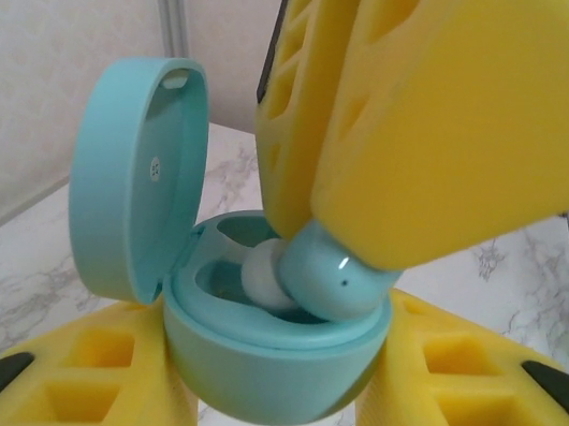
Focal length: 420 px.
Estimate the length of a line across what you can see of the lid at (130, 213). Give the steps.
Real span ≈ 4.0 cm
Opposite edges: (117, 299), (155, 59)
Apparent span = √((155 − 117)² + (299 − 59)²) = 243 px
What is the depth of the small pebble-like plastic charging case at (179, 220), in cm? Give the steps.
Real span ≈ 6.2 cm
Opposite edges: (87, 106), (333, 412)
Apparent span = √((333 − 87)² + (412 − 106)²) = 393 px
Distance from the camera = focal length × real span ÷ apparent span = 420 × 6.2 ÷ 393 = 6.6 cm
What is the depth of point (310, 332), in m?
0.062
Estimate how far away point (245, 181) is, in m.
0.665
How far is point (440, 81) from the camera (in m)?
0.040
